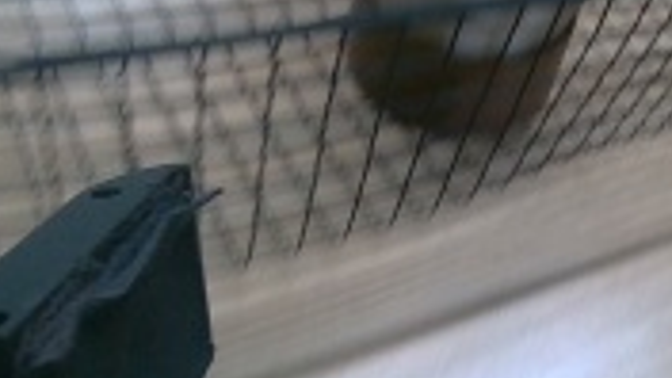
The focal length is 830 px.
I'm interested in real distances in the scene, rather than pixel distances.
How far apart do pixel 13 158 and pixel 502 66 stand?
0.131 m

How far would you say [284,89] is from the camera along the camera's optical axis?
0.261 metres

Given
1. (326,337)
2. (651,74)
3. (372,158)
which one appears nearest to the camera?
(326,337)

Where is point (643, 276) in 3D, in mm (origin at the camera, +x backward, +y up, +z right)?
(-230, -26, 90)

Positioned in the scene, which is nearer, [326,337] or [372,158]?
[326,337]

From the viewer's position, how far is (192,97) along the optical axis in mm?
253

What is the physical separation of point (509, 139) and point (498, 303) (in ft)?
0.208

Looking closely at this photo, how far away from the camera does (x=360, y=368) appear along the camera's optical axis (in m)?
0.202

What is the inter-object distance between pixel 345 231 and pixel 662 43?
159 millimetres

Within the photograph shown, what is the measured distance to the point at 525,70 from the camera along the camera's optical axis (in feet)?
0.777

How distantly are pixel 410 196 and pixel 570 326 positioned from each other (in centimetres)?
5.9

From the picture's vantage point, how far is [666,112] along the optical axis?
0.921 ft

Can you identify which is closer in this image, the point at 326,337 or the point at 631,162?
the point at 326,337

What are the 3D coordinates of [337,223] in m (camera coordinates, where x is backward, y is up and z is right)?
(-0.230, -0.010, 0.001)

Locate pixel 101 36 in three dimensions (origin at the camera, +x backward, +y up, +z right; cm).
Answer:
(-26.6, 4.5, -6.8)

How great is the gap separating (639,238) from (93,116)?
0.161 m

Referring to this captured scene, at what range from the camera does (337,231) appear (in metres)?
0.228

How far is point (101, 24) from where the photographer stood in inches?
10.59

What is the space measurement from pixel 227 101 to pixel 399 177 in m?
0.056

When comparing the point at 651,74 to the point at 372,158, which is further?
the point at 651,74

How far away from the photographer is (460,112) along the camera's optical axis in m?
0.247

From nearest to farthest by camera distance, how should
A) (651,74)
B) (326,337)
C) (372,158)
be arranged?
(326,337)
(372,158)
(651,74)

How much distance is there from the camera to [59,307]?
77 mm
